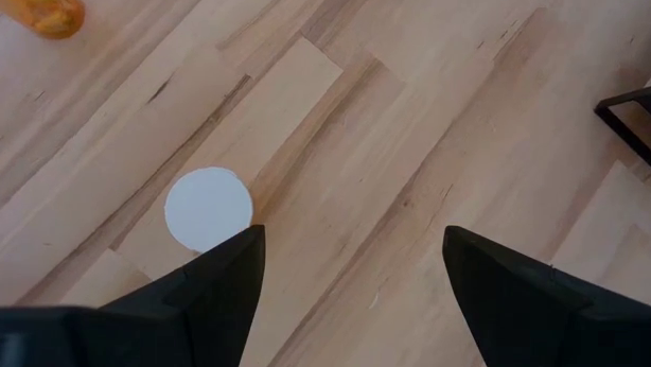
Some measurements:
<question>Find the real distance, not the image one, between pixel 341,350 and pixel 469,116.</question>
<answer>21 cm.</answer>
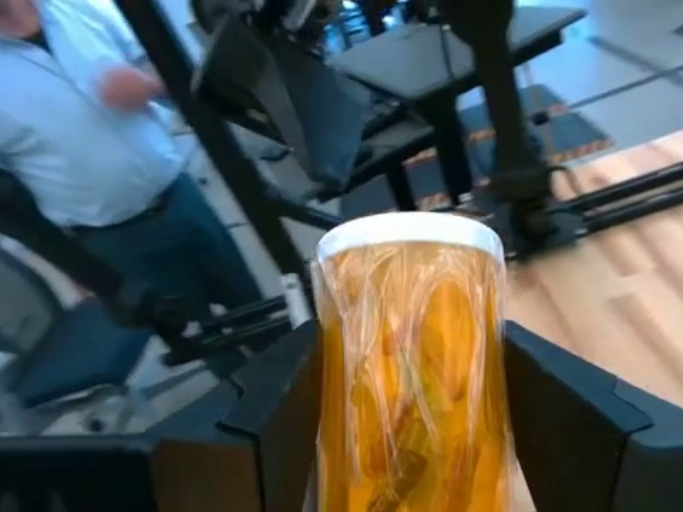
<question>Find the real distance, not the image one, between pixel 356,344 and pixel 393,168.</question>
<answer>95 cm.</answer>
